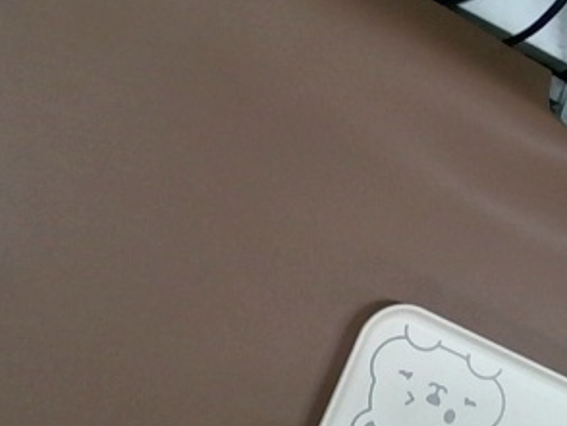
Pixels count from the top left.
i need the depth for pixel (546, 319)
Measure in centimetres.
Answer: The camera is 52.6 cm from pixel (546, 319).
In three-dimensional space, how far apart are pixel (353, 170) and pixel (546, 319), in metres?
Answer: Approximately 0.176 m.
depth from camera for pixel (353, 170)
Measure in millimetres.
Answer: Approximately 509 mm.
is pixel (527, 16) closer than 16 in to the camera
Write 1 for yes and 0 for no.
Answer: 0
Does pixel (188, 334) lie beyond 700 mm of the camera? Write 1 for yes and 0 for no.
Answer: 0
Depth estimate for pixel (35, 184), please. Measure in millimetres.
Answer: I'd estimate 472 mm.
